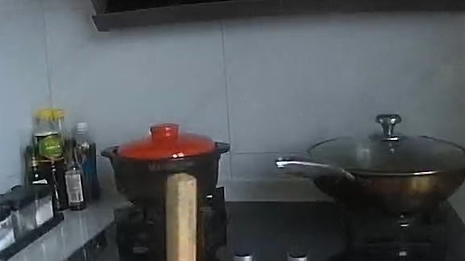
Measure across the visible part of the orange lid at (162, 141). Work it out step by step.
Real size ≈ 16.5 cm
Endpoints: (122, 144), (207, 138)
Size in the image = √((207 - 122)² + (144 - 138)²) = 85 px
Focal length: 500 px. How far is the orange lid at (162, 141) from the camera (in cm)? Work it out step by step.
Depth = focal length × real size / size in the image = 500 × 16.5 / 85 = 97.1 cm
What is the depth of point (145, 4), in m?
1.08
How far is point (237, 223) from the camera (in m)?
1.01
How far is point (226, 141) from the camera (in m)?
1.19
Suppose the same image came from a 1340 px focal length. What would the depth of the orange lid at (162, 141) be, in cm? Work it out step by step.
Depth = focal length × real size / size in the image = 1340 × 16.5 / 85 = 260.1 cm
